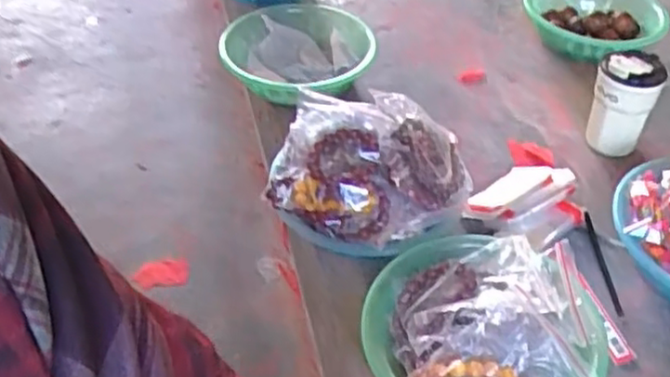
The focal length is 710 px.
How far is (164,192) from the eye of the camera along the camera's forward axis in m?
1.265

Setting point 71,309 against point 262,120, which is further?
point 262,120

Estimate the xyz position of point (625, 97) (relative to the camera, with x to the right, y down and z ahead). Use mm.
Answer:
(379, -119, 911)

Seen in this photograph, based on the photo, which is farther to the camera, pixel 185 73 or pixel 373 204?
pixel 185 73

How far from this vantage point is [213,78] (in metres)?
1.506

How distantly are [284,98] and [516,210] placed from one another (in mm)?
386

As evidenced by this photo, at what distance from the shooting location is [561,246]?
2.499 feet

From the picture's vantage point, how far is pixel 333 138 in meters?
0.864

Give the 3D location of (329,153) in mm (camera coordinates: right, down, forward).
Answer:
(-7, -42, 852)

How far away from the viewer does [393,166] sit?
83.3cm

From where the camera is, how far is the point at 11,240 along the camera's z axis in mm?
218

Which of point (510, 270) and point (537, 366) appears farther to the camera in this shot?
point (510, 270)

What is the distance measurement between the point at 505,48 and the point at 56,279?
113.7cm

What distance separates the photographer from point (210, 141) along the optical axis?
4.320 feet

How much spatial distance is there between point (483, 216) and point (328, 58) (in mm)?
440

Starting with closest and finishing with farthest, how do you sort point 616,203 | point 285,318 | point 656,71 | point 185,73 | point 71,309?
point 71,309 < point 616,203 < point 656,71 < point 285,318 < point 185,73

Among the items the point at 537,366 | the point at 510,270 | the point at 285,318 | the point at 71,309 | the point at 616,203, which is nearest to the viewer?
the point at 71,309

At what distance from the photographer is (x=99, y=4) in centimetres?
184.3

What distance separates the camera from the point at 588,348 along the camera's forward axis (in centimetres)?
68.6

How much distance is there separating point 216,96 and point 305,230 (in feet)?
2.333

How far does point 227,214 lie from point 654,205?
2.202 feet

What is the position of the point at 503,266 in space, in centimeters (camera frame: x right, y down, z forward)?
(17.9, 8.3, 75.3)

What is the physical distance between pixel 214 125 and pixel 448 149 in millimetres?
635
